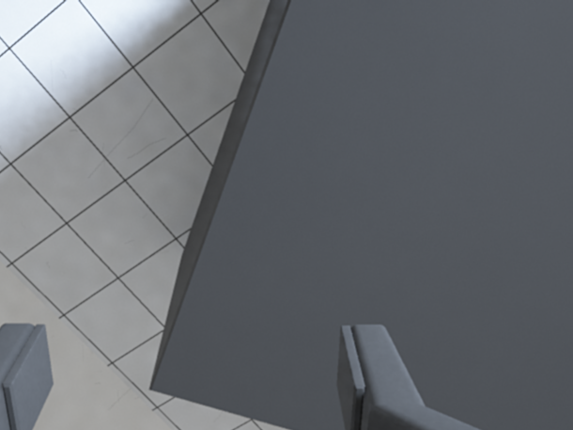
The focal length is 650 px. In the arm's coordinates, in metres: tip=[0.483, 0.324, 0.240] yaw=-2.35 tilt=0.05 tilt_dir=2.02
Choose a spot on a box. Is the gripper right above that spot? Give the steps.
Box: pixel (430, 220)
Spot straight below the gripper: (236, 94)
Gap right in the image ≈ 0.061 m
Gap up in the image ≈ -0.012 m
Image right, in the arm's axes = (cos(yaw), sin(yaw)) = (cos(-2.35), sin(-2.35)) = (-0.703, -0.711)
Image up, in the arm's axes = (-sin(yaw), cos(yaw)) = (0.711, -0.703)
Move = gap right × image right + gap up × image up = 0.061 × (-0.703, -0.711) + (-0.012) × (0.711, -0.703) = (-0.051, -0.035) m
New position = tip + move = (0.483, 0.324) + (-0.051, -0.035) = (0.432, 0.289) m
Length of the move = √((-0.051)² + (-0.035)²) = 0.062 m
Lined up (within 0.02 m)? 0.062 ≥ 0.02, so no
